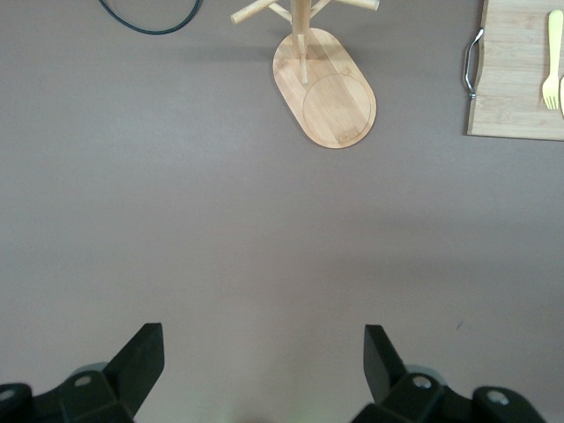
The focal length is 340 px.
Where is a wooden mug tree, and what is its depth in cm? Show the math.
Position in the image: (324, 84)
Edges: (278, 88), (342, 47)
Apparent size = √((342 - 278)² + (88 - 47)²) = 76 px
Physical size ≈ 12.9 cm
Distance = focal length × physical size / apparent size = 340 × 12.9 / 76 = 57.7 cm
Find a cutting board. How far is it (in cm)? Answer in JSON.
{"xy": [520, 80], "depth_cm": 57.9}
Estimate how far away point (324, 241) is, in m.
0.64
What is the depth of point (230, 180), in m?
0.63
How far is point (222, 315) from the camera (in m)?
0.67
